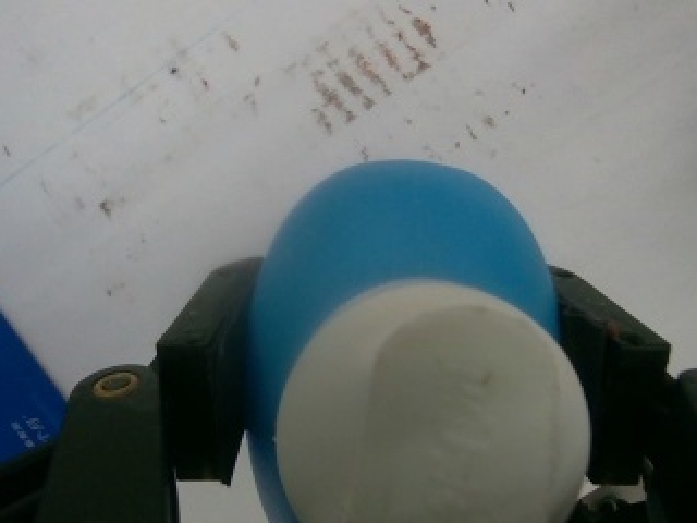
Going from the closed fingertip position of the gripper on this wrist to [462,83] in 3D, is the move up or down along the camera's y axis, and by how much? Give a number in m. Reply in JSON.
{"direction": "up", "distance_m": 0.095}

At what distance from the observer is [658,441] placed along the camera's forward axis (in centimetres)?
7.1

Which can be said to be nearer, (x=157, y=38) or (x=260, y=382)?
(x=260, y=382)

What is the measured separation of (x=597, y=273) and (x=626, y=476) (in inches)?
7.14

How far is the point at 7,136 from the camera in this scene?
0.23 meters

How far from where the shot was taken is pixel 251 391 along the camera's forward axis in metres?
0.08

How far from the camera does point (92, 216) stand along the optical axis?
0.769ft

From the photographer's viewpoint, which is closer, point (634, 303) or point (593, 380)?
point (593, 380)

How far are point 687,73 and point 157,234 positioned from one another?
27.2 cm

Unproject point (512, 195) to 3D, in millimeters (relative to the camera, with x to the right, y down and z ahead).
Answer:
(81, -33, 235)

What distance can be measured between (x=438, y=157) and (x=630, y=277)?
11.3 centimetres

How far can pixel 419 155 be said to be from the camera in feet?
0.77

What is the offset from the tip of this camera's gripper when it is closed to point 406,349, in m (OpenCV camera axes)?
(-0.001, 0.003, -0.057)

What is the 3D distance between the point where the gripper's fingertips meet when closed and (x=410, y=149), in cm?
13.7

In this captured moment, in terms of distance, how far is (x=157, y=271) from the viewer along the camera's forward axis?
9.27 inches

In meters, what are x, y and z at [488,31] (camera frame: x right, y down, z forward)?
(0.068, -0.112, 0.231)

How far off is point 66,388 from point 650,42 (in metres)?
0.34

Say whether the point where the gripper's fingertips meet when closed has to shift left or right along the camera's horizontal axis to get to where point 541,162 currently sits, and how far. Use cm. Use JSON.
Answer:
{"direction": "right", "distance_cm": 8.7}

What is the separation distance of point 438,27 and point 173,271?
17.8cm

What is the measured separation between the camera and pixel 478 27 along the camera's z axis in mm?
230

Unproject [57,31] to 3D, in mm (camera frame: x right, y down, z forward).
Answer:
(-144, -114, 231)

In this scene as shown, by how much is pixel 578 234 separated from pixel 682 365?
0.281ft

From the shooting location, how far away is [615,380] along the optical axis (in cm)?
7.4

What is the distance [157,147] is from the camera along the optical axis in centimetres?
23.3
